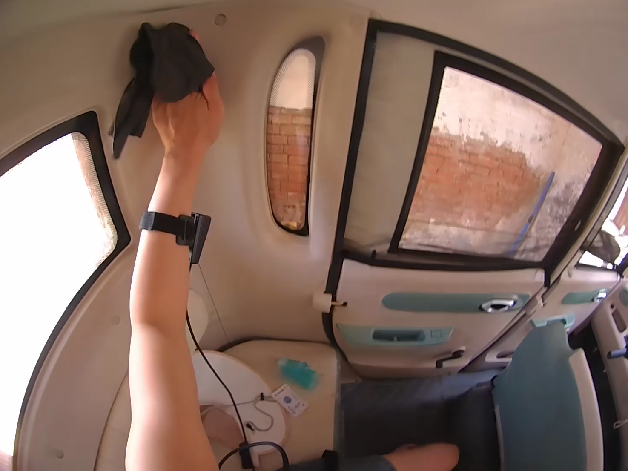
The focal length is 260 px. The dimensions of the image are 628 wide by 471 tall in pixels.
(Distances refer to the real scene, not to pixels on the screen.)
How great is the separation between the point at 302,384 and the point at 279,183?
3.660ft

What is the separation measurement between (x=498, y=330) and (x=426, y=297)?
0.400m

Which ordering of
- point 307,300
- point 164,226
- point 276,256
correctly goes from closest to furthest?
point 164,226 → point 276,256 → point 307,300

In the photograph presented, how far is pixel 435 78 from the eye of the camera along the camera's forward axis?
30.3 centimetres

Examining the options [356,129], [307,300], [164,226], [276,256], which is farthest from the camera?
[307,300]

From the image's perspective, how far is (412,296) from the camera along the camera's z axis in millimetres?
567

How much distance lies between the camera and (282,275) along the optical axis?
0.555 m

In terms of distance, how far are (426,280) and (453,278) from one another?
0.233ft

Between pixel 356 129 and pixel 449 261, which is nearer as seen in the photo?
pixel 356 129

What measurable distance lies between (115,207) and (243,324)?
456 millimetres

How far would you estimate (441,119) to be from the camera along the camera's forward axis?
3.848ft

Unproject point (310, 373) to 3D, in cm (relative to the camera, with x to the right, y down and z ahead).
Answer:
(-0.9, 37.1, 64.0)

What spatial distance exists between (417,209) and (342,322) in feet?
3.714

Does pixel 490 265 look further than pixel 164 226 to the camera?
Yes

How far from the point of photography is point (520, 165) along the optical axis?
48.89 inches

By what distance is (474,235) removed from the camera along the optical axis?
61.38 inches

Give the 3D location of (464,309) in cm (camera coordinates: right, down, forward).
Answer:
(39.5, 19.6, 58.8)

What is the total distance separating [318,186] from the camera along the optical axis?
42.4cm

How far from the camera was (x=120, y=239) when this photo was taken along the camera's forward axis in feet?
1.175

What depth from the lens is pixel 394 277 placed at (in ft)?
1.781

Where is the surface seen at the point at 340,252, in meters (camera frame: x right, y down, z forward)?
(0.054, 0.035, 0.528)

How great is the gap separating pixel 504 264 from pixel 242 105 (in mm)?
661
